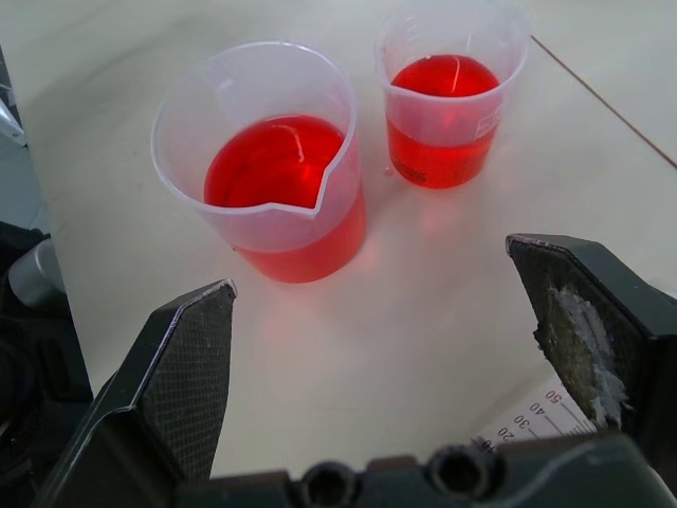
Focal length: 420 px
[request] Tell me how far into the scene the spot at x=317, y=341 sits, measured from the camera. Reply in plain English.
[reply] Approximately 0.236 metres.
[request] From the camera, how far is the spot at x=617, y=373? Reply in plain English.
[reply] Close to 0.064 metres.
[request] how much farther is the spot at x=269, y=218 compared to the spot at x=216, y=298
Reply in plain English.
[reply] It's 0.079 metres farther away.
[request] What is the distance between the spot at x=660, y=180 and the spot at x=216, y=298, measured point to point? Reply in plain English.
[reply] My estimate is 0.291 metres.
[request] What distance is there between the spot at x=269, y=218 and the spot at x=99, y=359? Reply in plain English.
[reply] ~0.161 metres
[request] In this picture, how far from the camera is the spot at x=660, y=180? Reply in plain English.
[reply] Estimated at 0.260 metres.
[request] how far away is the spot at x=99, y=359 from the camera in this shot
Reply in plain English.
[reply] 0.252 metres or so.
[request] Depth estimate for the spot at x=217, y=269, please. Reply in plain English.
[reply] Maybe 0.261 metres.
